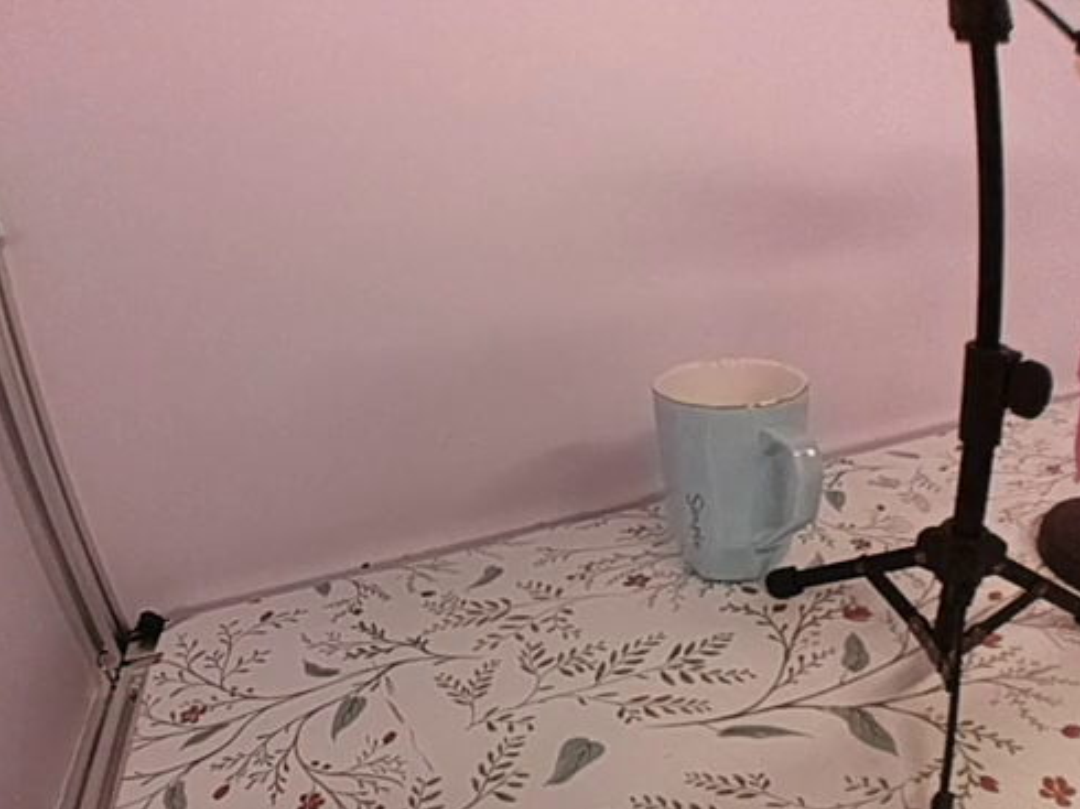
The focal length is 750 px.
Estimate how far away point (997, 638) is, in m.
0.328
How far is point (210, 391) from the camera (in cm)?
45.2
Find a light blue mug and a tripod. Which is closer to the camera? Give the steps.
Light blue mug: at (739, 466), depth ≈ 36.1 cm
Tripod: at (955, 576), depth ≈ 27.7 cm
Compare the depths: 27.7 < 36.1
Closer: tripod
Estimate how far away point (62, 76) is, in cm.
34.5
